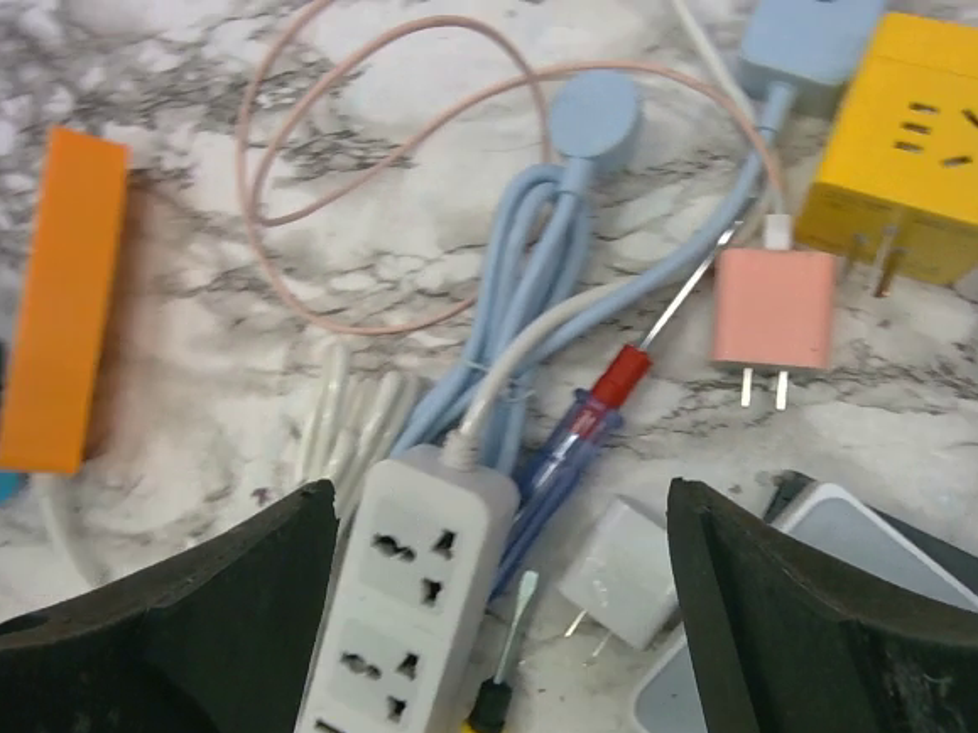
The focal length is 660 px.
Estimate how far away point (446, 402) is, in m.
0.27
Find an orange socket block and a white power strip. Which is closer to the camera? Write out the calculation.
Orange socket block: at (83, 184), depth ≈ 30.1 cm
White power strip: at (433, 522), depth ≈ 23.0 cm
Comparison: 23.0 < 30.1
Closer to the camera: white power strip
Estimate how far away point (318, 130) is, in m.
0.32
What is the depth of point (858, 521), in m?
0.21
